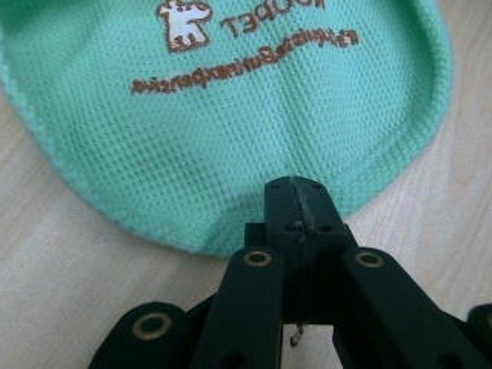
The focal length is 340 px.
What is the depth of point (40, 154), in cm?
10.2
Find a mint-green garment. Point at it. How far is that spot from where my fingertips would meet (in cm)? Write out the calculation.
Where the fingertips would meet: pixel (291, 206), depth ≈ 11.4 cm
Mint-green garment: pixel (186, 100), depth ≈ 10.0 cm
Ahead = object depth - fingertip depth = 10.0 - 11.4 = -1.4 cm
Right of the fingertips ≈ -3.2 cm
Down from the fingertips ≈ -3.3 cm
Straight-line distance = √(ahead² + right² + down²) = √((-1.4)² + (-3.2)² + (-3.3)²) = 4.8 cm
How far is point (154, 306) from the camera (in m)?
0.06
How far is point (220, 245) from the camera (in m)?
0.09
